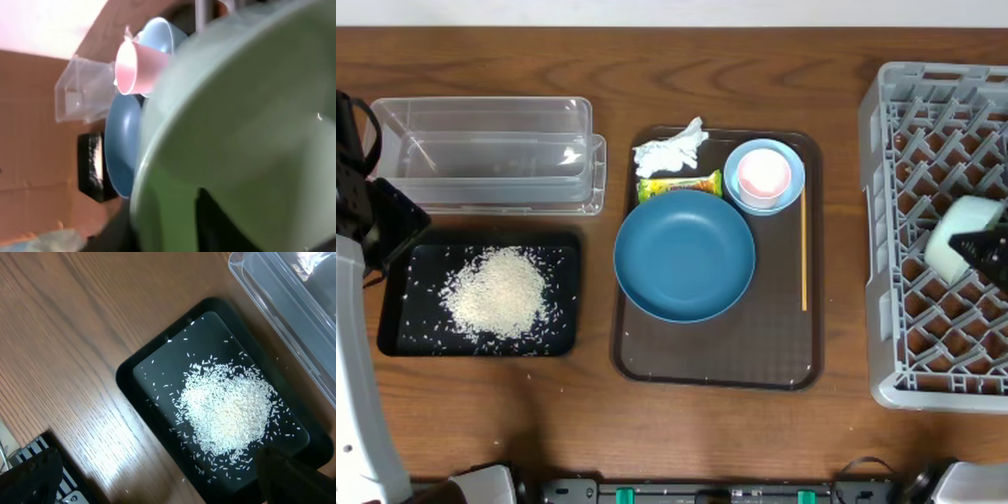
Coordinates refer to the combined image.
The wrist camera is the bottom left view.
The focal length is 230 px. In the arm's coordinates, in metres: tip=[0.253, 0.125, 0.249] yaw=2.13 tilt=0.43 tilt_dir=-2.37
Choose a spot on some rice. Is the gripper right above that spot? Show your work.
Rice: at (228, 410)
Going straight down, the gripper lands at: (172, 393)
Offset right in the image: about 0.087 m
Offset up in the image: about -0.023 m
Image right, in the arm's axes = (cos(yaw), sin(yaw)) = (cos(2.13), sin(2.13)) = (-0.531, 0.848)
Image up, in the arm's axes = (-sin(yaw), cos(yaw)) = (-0.848, -0.531)
Move = offset right * image right + offset up * image up = 0.087 * (-0.531, 0.848) + (-0.023) * (-0.848, -0.531) = (-0.027, 0.086) m
Target = tip + move = (0.253, 0.125) + (-0.027, 0.086) = (0.226, 0.211) m
Distance to move = sqrt((-0.027)^2 + 0.086^2) = 0.090 m
Lined up (within 0.02 m)? 0.090 >= 0.02, so no
